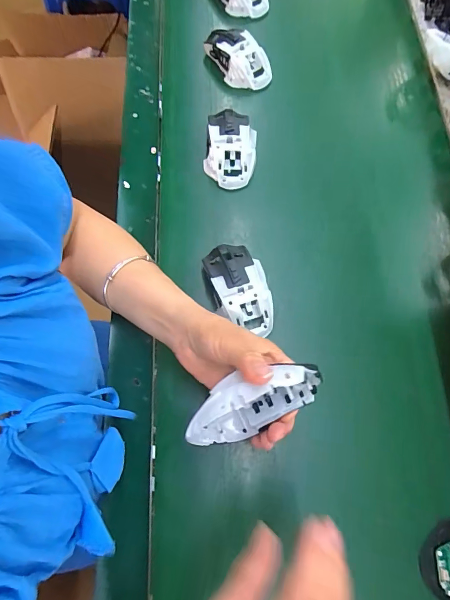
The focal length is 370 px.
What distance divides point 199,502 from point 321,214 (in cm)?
36.4

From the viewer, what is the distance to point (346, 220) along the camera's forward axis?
0.477 m

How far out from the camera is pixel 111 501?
0.367 metres

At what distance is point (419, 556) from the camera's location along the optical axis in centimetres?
34.7

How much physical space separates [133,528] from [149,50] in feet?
2.039

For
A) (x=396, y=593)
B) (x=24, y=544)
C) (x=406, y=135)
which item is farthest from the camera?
(x=406, y=135)

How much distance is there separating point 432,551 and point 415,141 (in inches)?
19.70

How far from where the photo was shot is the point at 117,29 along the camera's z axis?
1.072m

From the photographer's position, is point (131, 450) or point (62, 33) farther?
point (62, 33)

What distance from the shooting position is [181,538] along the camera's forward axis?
354mm

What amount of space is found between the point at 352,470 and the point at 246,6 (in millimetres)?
644

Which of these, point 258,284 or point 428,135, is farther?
point 428,135

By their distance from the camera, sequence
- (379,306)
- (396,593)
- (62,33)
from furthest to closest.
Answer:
1. (62,33)
2. (379,306)
3. (396,593)

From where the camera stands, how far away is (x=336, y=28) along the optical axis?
75.1 centimetres

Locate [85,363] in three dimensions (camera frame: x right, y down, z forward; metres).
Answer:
(-0.118, 0.054, 0.318)

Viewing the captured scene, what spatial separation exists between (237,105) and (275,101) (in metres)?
0.053

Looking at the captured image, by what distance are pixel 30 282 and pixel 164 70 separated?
431 millimetres

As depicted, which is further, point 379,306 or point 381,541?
point 379,306

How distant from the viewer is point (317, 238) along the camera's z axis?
47.6cm

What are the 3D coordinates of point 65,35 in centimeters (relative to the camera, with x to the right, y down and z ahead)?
(-47.7, -78.7, 111.4)

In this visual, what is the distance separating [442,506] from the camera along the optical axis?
36.4 cm

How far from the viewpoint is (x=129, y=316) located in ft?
1.263

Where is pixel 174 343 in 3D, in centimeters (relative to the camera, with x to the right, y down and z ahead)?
(-4.8, 4.1, 35.1)
